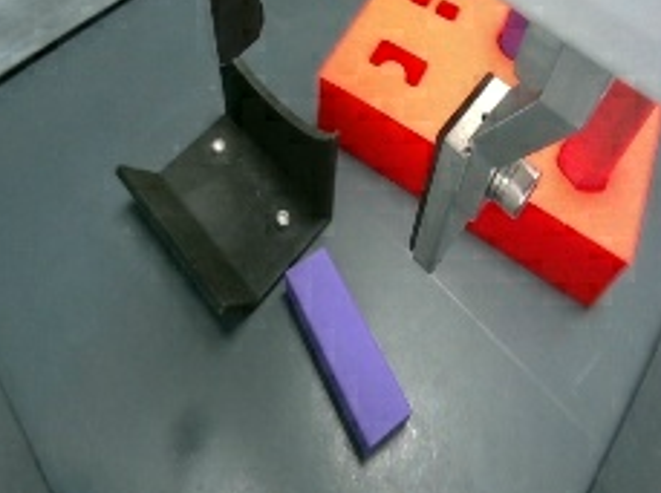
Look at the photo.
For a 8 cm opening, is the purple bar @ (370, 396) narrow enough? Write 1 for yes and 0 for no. 1
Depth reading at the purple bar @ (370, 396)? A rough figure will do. Maybe 27 cm.
